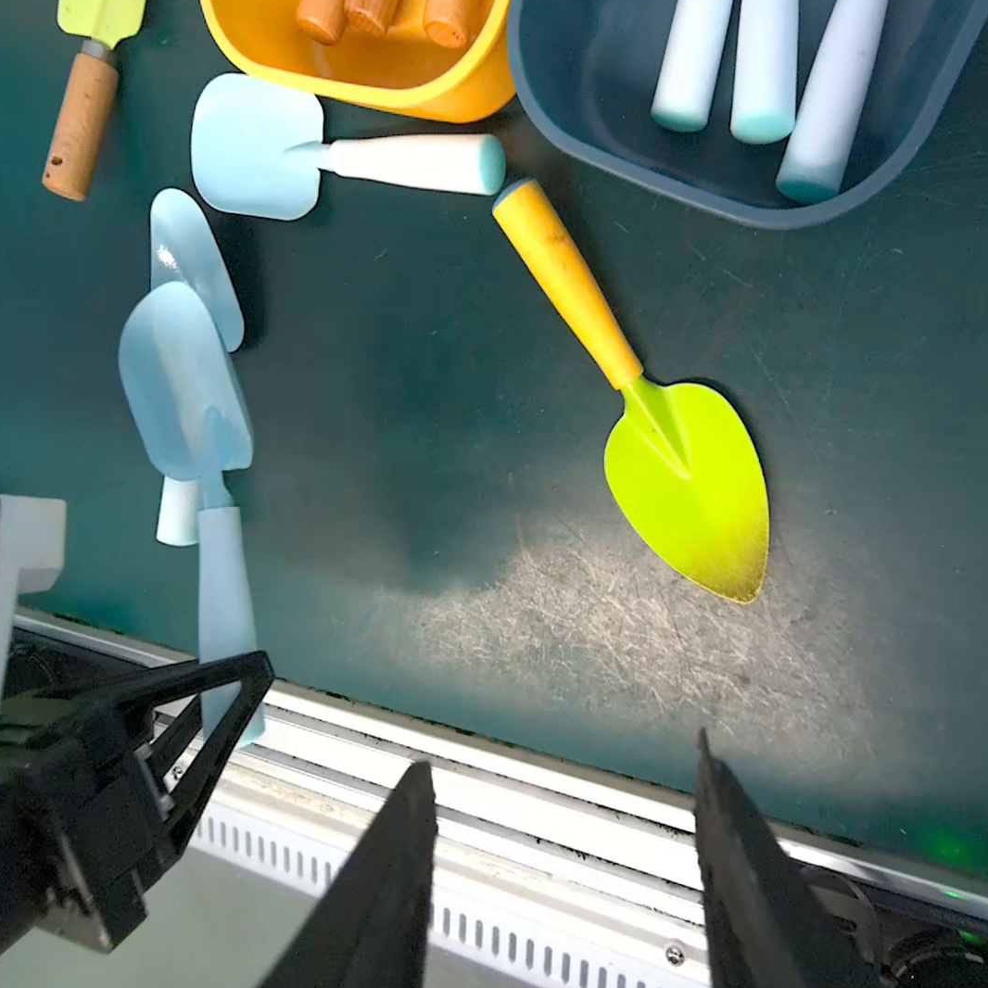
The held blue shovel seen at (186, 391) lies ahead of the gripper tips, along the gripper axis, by 24 centimetres.
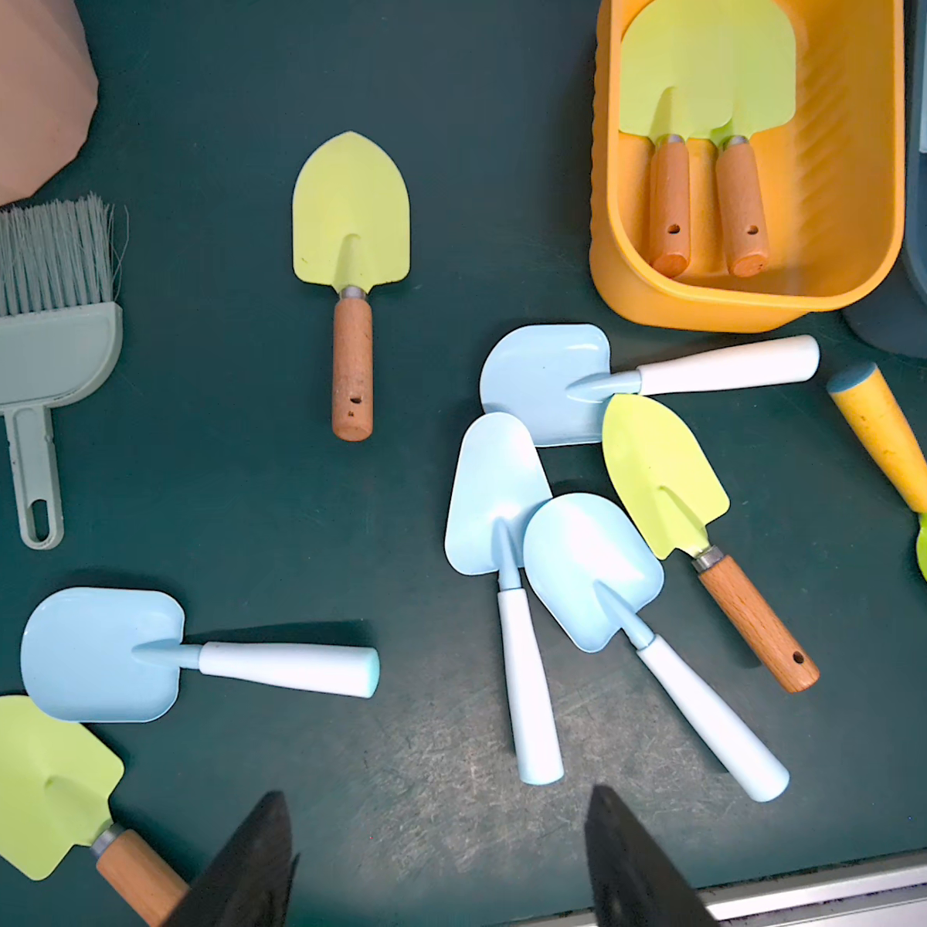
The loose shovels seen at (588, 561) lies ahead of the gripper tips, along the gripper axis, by 20 centimetres.
